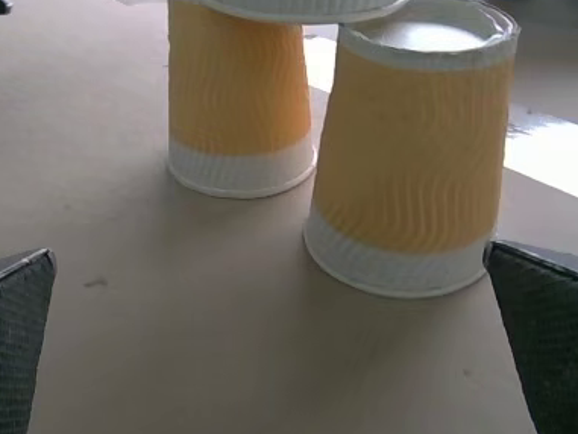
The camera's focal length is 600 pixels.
The camera is separated from the spot at column 158, row 161 by 28.8 cm.
The camera is separated from the spot at column 317, row 371 by 18.5 cm.
The camera is separated from the spot at column 342, row 187 by 20.2 cm.
The camera is separated from the spot at column 458, row 15 by 19.7 cm.
The camera is separated from the spot at column 122, row 266 by 22.7 cm.
The camera is separated from the spot at column 234, row 377 by 18.4 cm.
Measured from the camera, the spot at column 202, row 307 is 20.8 cm away.
